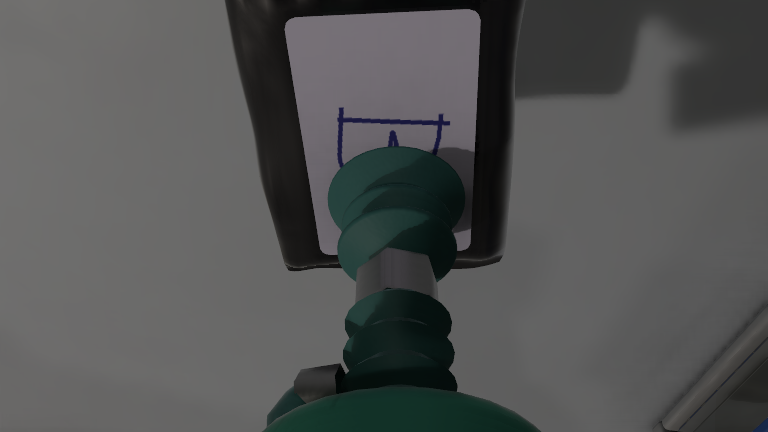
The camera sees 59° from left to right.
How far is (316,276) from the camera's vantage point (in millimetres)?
224

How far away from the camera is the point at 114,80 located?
0.573ft

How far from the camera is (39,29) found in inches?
6.51

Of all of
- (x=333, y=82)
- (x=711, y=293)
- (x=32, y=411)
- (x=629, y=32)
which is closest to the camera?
(x=333, y=82)

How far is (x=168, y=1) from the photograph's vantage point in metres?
0.160

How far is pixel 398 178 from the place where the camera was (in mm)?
115

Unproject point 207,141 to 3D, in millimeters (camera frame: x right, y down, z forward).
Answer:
(-49, -21, 188)

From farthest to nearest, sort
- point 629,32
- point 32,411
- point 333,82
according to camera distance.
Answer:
1. point 32,411
2. point 629,32
3. point 333,82

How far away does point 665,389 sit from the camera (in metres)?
0.267

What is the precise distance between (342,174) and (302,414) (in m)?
0.054

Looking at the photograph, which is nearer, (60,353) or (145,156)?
(145,156)

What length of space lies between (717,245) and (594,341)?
0.186ft

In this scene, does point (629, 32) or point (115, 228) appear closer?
point (629, 32)

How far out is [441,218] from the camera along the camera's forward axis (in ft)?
0.375

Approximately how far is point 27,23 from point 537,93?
12.8cm

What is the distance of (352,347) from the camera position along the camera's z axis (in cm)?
9.5

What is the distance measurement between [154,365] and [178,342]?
1.9cm

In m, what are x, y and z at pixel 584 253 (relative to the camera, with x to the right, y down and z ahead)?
(0.064, 0.012, 0.216)

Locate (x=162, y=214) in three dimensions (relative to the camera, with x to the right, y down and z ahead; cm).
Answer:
(-6.7, 0.0, 20.6)

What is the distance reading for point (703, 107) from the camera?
179mm

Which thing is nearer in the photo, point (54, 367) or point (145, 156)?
point (145, 156)

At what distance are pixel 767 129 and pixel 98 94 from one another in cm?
17.9

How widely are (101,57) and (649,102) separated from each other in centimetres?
14.1
